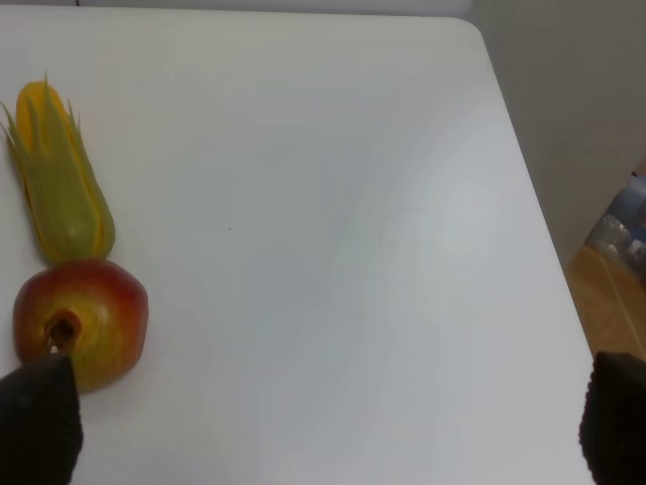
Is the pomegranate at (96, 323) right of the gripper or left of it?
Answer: left
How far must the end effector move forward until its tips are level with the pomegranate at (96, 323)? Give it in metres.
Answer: 0.195
